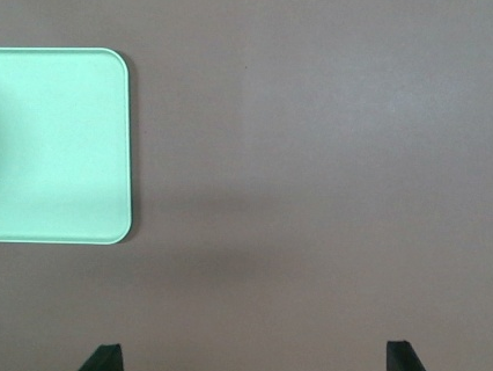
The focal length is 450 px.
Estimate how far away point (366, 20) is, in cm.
58.3
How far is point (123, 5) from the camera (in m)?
0.593
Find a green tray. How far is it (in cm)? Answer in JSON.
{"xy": [21, 150], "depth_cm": 61.8}
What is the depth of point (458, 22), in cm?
57.9
